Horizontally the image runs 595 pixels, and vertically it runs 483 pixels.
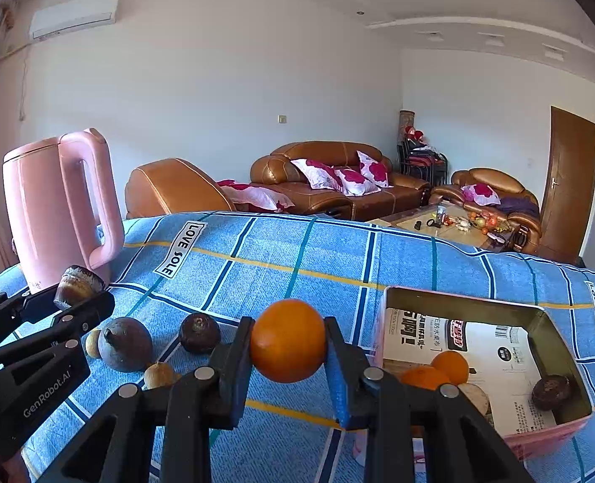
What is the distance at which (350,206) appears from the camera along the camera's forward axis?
6.883 ft

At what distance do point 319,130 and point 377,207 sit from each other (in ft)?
4.089

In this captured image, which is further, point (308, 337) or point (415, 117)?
point (415, 117)

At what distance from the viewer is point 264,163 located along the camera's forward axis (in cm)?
237.8

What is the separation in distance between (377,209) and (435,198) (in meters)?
1.234

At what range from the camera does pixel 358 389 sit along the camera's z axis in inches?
2.83

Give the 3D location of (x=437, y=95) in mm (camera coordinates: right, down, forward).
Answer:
(2327, -2433, 3294)

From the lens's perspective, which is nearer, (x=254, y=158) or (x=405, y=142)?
(x=254, y=158)

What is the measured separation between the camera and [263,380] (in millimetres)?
177

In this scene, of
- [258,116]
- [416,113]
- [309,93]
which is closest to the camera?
[258,116]

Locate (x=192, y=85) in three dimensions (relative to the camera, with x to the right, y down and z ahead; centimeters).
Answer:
(-90.1, -140.5, 184.3)

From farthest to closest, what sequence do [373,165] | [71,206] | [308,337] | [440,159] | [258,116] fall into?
1. [440,159]
2. [373,165]
3. [258,116]
4. [71,206]
5. [308,337]

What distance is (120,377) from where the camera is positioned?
15.7 centimetres

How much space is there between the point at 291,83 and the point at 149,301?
284.8 cm

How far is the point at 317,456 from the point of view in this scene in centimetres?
11.9

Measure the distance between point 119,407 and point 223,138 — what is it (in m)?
2.471

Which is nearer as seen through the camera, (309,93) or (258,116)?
(258,116)

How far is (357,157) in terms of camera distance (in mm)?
2942

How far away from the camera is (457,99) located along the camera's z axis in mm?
3070

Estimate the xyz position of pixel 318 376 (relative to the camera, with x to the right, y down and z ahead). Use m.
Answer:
(0.018, 0.106, 0.182)

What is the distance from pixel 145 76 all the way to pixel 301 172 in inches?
66.05

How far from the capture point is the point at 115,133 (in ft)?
5.155

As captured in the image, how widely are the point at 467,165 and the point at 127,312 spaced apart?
4354 mm
